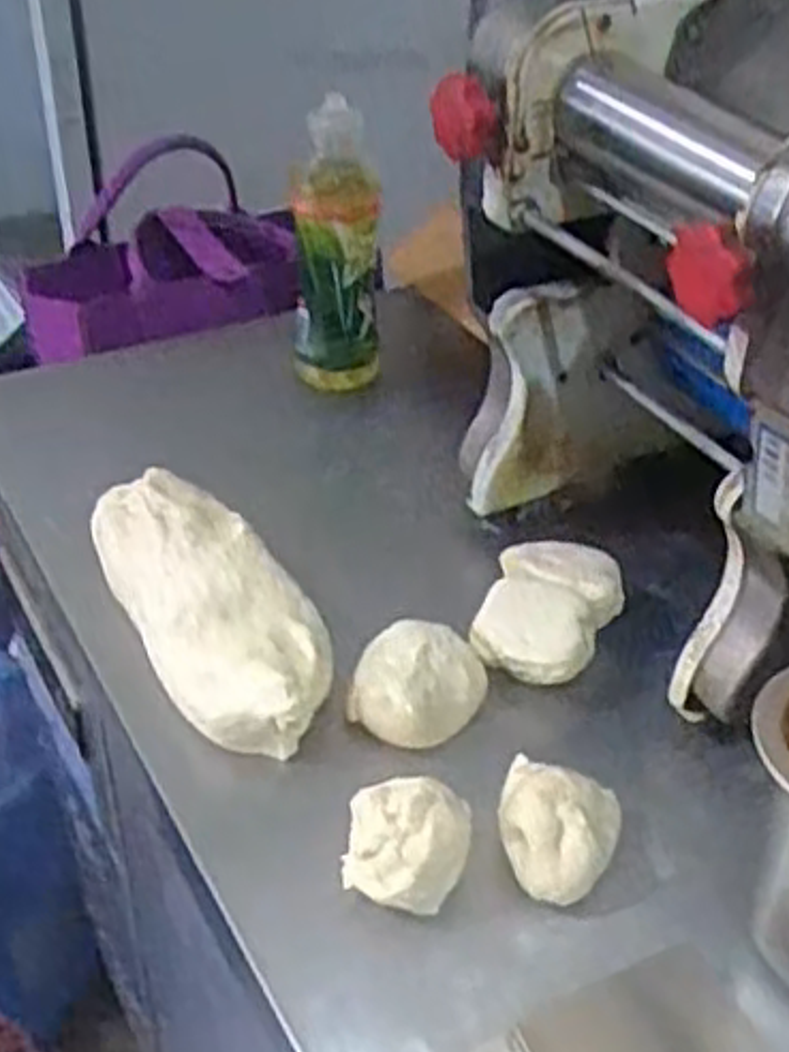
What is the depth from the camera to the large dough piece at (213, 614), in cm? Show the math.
Edges: (101, 495), (299, 749)
True size across the view ~ 19.6 cm
Apparent size = sqrt((299 - 101)**2 + (749 - 495)**2) = 322 px
Focal length ~ 1260 px
Distance = focal length * true size / apparent size = 1260 * 19.6 / 322 = 76.7 cm
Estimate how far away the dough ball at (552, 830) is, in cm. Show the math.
Edges: (559, 764), (559, 908)
True size across the view ~ 7.6 cm
Apparent size = 908 - 764 = 144 px
Distance = focal length * true size / apparent size = 1260 * 7.6 / 144 = 66.5 cm
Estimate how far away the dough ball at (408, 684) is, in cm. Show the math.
Edges: (350, 685), (488, 684)
True size across the view ~ 8.2 cm
Apparent size = sqrt((488 - 350)**2 + (685 - 684)**2) = 138 px
Distance = focal length * true size / apparent size = 1260 * 8.2 / 138 = 74.9 cm
